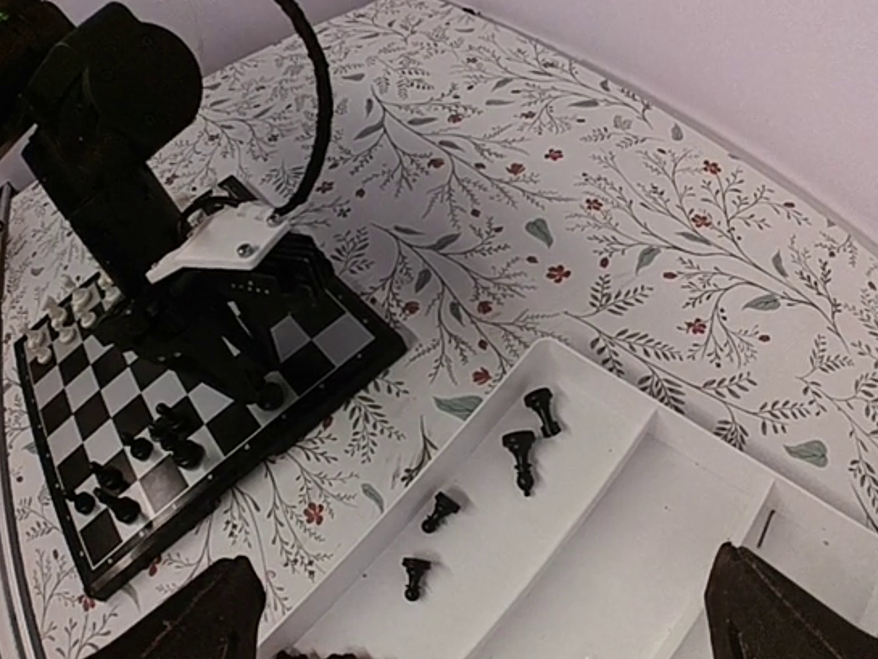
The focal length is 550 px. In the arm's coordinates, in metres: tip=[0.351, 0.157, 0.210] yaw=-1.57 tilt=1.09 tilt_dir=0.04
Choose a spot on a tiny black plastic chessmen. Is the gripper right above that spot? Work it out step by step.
Tiny black plastic chessmen: pixel (445, 508)
Where the gripper would land: (513, 640)
Error right in the image ≈ -0.035 m
Error up in the image ≈ 0.075 m
Image right, in the arm's axes = (cos(yaw), sin(yaw)) = (cos(-1.57), sin(-1.57)) = (0.001, -1.000)
Image up, in the arm's axes = (-sin(yaw), cos(yaw)) = (1.000, 0.001)
Move = error right · image right + error up · image up = -0.035 · (0.001, -1.000) + 0.075 · (1.000, 0.001) = (0.075, 0.035) m
Target = tip + move = (0.351, 0.157) + (0.075, 0.035) = (0.426, 0.192) m
Length of the move = √(0.075² + 0.035²) = 0.083 m
Lined up (within 0.02 m)? 0.083 ≥ 0.02, so no
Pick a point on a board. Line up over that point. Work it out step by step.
Board: pixel (94, 393)
Where the gripper would land: (513, 640)
Error right in the image ≈ -0.314 m
Error up in the image ≈ 0.153 m
Image right, in the arm's axes = (cos(yaw), sin(yaw)) = (cos(-1.57), sin(-1.57)) = (0.001, -1.000)
Image up, in the arm's axes = (-sin(yaw), cos(yaw)) = (1.000, 0.001)
Move = error right · image right + error up · image up = -0.314 · (0.001, -1.000) + 0.153 · (1.000, 0.001) = (0.153, 0.314) m
Target = tip + move = (0.351, 0.157) + (0.153, 0.314) = (0.504, 0.471) m
Length of the move = √(0.153² + 0.314²) = 0.349 m
Lined up before the move (within 0.02 m)? 0.349 ≥ 0.02, so no
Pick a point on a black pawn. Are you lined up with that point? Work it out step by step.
Black pawn: pixel (416, 567)
Where the gripper would land: (513, 640)
Error right in the image ≈ -0.051 m
Error up in the image ≈ 0.041 m
Image right, in the arm's axes = (cos(yaw), sin(yaw)) = (cos(-1.57), sin(-1.57)) = (0.001, -1.000)
Image up, in the arm's axes = (-sin(yaw), cos(yaw)) = (1.000, 0.001)
Move = error right · image right + error up · image up = -0.051 · (0.001, -1.000) + 0.041 · (1.000, 0.001) = (0.041, 0.051) m
Target = tip + move = (0.351, 0.157) + (0.041, 0.051) = (0.392, 0.208) m
Length of the move = √(0.041² + 0.051²) = 0.065 m
Lined up (within 0.02 m)? 0.065 ≥ 0.02, so no
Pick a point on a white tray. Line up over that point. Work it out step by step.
White tray: pixel (563, 592)
Where the gripper would land: (513, 640)
Error right in the image ≈ 0.028 m
Error up in the image ≈ 0.026 m
Image right, in the arm's axes = (cos(yaw), sin(yaw)) = (cos(-1.57), sin(-1.57)) = (0.001, -1.000)
Image up, in the arm's axes = (-sin(yaw), cos(yaw)) = (1.000, 0.001)
Move = error right · image right + error up · image up = 0.028 · (0.001, -1.000) + 0.026 · (1.000, 0.001) = (0.026, -0.028) m
Target = tip + move = (0.351, 0.157) + (0.026, -0.028) = (0.377, 0.129) m
Length of the move = √(0.026² + (-0.028)²) = 0.038 m
Lined up before the move (within 0.02 m)? 0.038 ≥ 0.02, so no
